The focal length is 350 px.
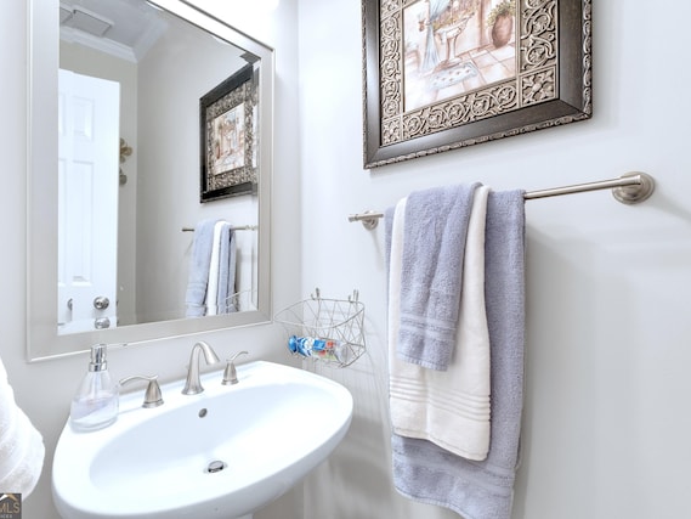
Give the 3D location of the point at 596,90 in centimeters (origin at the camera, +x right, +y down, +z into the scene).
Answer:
(51, -35, 73)

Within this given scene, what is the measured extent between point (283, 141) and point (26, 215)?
790 millimetres

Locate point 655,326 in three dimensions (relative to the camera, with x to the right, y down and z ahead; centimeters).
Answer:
(59, 13, 68)

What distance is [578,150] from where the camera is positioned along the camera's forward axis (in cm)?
76

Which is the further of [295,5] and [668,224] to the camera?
[295,5]

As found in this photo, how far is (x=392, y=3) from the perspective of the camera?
1028 mm

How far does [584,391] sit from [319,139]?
1.05 meters

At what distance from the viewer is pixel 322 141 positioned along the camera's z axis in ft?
4.05

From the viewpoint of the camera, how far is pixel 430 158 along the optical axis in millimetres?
972

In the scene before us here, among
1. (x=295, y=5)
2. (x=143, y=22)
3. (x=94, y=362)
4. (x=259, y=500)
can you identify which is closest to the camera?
(x=259, y=500)

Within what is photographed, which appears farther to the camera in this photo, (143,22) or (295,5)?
(295,5)

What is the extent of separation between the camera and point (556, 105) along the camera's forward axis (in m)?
0.76

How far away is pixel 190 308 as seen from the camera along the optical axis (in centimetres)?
104

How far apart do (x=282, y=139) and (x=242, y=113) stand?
0.16m

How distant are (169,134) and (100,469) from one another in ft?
2.83

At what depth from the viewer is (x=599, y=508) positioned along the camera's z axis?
737mm

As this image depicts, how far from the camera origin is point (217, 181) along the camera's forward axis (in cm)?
113

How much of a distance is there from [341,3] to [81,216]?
105cm

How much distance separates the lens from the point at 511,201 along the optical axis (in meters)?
0.75

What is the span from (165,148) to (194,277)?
393 mm

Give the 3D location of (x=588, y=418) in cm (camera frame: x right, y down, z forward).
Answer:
(51, 33, 75)

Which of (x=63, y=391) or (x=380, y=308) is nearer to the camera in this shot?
(x=63, y=391)

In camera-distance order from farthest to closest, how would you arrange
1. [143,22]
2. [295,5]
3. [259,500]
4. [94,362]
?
[295,5]
[143,22]
[94,362]
[259,500]
